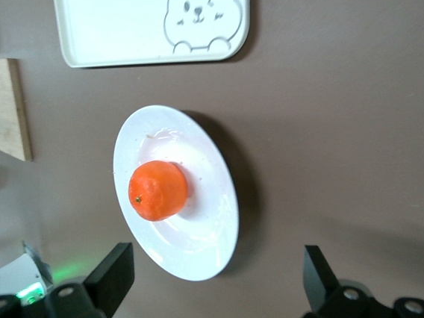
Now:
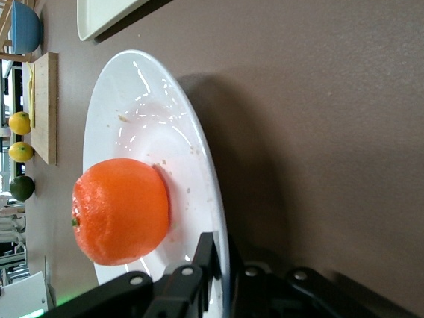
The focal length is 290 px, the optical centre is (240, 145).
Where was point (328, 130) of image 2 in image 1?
[268, 153]
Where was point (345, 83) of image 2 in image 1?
[273, 136]
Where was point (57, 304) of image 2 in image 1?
[53, 276]
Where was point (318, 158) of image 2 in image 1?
[264, 164]
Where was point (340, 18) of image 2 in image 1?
[269, 109]
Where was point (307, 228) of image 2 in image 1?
[261, 192]
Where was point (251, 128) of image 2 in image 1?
[231, 149]
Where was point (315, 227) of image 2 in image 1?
[265, 192]
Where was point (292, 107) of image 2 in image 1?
[251, 142]
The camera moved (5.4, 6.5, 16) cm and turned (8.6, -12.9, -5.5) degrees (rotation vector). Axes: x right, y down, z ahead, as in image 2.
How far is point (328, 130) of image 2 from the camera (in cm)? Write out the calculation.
Same point in image 1: (268, 153)
Lens distortion: small
Without the rotation = (268, 153) rotated by (-8.6, 12.9, 5.5) degrees = (334, 205)
Disparity in y = 205 - 130 = 75 px
Pixels from centre = 205 - 145 = 60 px
Depth = (focal length * move down - pixels from centre * move ahead) / disparity = (290 * 6.5 - 60 * 16) / 75 = (1885 - 960) / 75 = 925 / 75 = 12.3 cm
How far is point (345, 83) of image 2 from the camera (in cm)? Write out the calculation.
Same point in image 1: (273, 136)
Lens distortion: small
Without the rotation = (273, 136) rotated by (-8.6, 12.9, 5.5) degrees = (341, 187)
Disparity in y = 187 - 83 = 104 px
Pixels from centre = 187 - 145 = 42 px
Depth = (focal length * move down - pixels from centre * move ahead) / disparity = (290 * 6.5 - 42 * 16) / 104 = (1885 - 672) / 104 = 1213 / 104 = 11.7 cm
